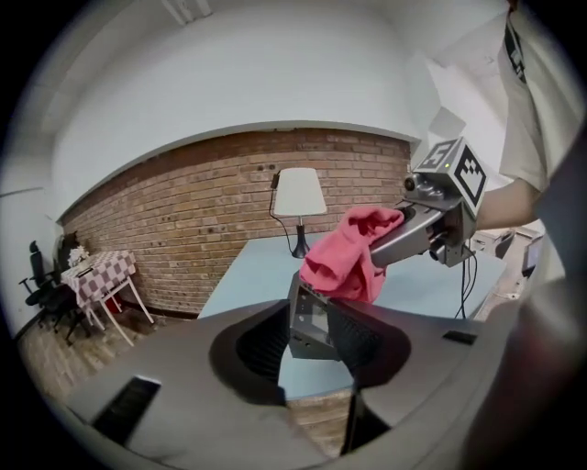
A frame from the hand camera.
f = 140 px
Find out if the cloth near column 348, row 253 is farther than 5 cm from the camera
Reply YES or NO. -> YES
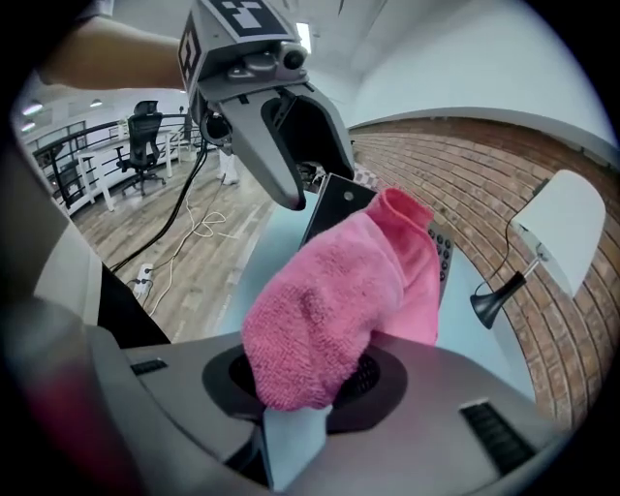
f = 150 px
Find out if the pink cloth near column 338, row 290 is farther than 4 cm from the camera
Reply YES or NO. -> YES
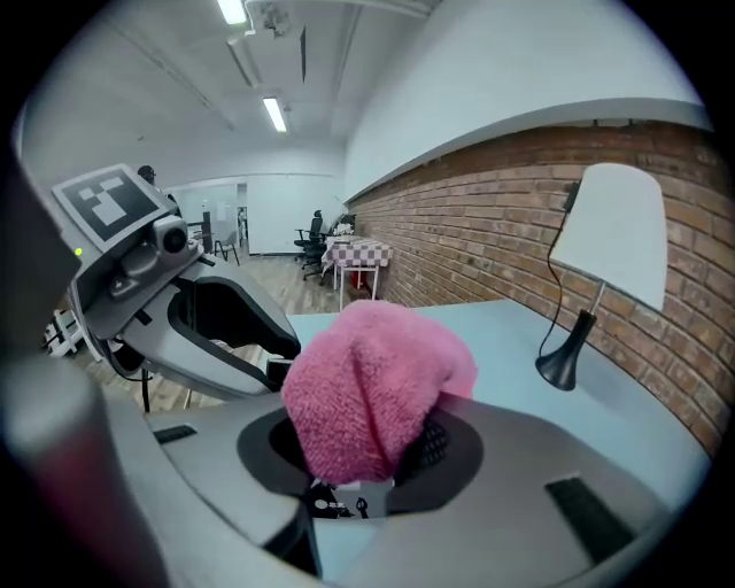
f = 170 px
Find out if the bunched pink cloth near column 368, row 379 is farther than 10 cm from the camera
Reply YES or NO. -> NO
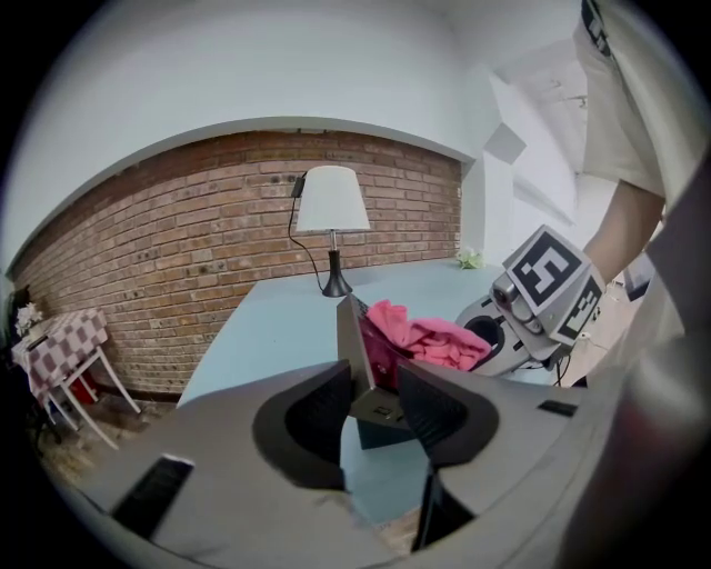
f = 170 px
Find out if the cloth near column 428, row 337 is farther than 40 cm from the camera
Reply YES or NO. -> NO
